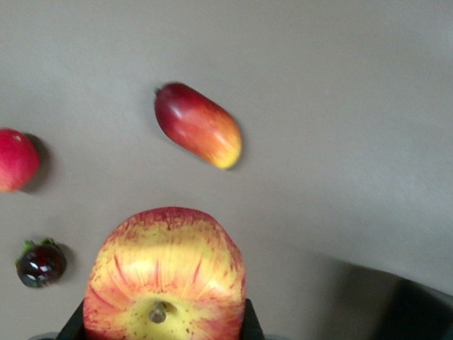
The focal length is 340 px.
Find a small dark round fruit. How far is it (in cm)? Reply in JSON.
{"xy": [41, 263], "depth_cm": 43.5}
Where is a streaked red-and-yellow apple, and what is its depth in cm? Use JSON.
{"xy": [164, 301], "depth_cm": 12.6}
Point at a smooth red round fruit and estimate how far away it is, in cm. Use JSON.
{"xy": [3, 161], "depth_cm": 39.8}
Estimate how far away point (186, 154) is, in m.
0.44
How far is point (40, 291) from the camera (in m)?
0.49
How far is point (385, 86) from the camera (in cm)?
40.6
